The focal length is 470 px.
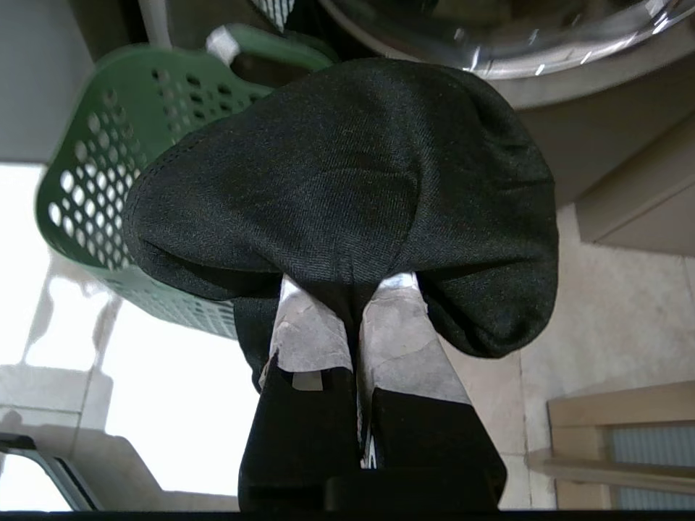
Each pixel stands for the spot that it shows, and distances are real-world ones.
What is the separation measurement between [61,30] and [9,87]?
4.90 inches

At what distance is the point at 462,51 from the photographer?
1.900 ft

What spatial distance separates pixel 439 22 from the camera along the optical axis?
54.7cm

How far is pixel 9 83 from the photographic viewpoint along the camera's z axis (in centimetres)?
58.9

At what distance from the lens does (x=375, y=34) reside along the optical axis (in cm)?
54.7

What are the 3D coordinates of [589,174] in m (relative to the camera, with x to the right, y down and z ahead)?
(0.378, -0.135, 0.782)

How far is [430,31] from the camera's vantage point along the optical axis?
1.826 feet

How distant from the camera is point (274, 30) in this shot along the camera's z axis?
533 mm

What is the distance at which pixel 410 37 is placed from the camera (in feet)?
1.83

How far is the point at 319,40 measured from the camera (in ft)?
1.81

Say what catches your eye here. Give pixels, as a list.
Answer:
- black garment (345, 181)

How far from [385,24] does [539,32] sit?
0.592ft

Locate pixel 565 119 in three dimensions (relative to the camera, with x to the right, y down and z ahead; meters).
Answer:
(0.288, -0.188, 0.661)
